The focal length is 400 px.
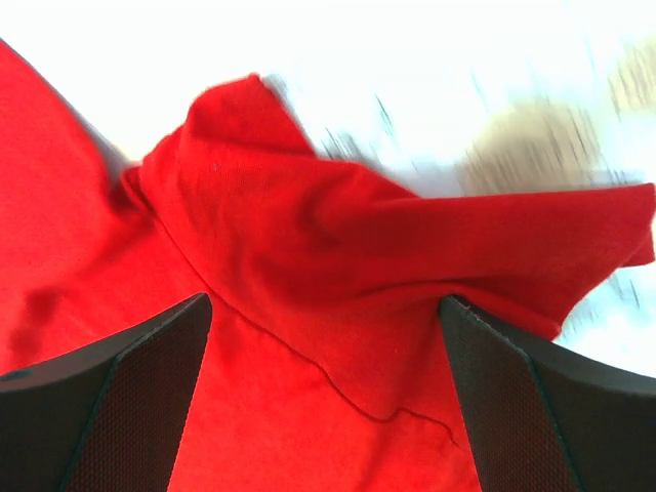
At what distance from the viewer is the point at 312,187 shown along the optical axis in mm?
144

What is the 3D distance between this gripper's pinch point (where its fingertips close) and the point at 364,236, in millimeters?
28

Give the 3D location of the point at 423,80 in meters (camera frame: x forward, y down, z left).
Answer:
(0.126, -0.053, -0.030)

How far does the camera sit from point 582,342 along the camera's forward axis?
0.14 m

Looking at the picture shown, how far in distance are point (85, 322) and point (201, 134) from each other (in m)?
0.14

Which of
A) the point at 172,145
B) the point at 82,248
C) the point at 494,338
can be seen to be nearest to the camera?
the point at 494,338

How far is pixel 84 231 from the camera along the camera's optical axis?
190mm

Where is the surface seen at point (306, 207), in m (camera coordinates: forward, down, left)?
(0.148, -0.016, 0.008)

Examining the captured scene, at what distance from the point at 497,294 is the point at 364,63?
0.09 metres

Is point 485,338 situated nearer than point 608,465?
No

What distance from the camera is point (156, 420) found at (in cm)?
10.2

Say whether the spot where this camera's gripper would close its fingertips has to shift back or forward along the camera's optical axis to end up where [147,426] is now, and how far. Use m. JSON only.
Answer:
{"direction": "back", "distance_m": 0.052}

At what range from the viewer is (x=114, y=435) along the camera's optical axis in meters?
0.08

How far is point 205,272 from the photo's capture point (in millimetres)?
177

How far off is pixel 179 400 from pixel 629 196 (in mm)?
143

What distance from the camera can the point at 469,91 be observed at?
123 millimetres

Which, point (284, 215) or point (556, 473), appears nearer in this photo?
point (556, 473)

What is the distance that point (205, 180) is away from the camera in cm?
15.4

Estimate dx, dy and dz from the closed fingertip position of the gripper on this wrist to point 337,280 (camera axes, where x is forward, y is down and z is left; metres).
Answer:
(0.009, -0.007, -0.005)

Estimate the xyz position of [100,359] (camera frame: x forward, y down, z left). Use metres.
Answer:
(0.085, 0.023, 0.048)

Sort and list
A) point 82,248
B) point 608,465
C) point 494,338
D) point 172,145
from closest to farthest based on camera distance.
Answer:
point 608,465 < point 494,338 < point 172,145 < point 82,248

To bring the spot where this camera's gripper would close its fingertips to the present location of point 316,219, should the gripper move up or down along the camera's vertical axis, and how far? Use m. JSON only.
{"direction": "up", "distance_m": 0.030}

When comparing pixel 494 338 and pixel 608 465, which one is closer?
pixel 608 465

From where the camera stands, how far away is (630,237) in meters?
0.12

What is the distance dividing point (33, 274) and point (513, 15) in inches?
9.60

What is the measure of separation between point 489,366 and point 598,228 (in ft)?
0.19
